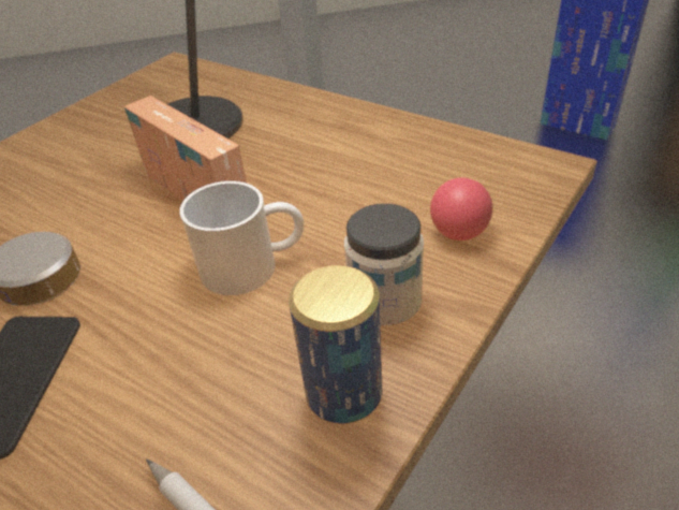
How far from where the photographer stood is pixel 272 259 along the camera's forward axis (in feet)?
2.097

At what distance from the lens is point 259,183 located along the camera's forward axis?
2.535 feet

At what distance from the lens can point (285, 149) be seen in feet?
2.720

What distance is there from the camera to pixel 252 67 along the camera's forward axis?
8.829ft

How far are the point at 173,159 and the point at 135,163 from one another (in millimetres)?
143

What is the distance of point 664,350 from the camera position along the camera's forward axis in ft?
4.500

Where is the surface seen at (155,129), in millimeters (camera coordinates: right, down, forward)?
(-208, -141, 704)

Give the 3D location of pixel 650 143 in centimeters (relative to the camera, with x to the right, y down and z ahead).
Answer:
(105.3, -37.8, 203.4)

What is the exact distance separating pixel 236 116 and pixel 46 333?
41.2cm

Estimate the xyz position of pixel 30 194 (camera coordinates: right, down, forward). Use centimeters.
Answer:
(-38.9, -7.5, 78.6)

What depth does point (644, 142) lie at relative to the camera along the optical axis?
2042mm

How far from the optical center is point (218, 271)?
601mm

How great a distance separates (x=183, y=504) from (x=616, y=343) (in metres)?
1.230

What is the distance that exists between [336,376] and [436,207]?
0.829 feet

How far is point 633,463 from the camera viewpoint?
1167 mm

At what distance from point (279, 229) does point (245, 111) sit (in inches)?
11.66

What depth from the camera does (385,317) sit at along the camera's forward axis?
560 mm
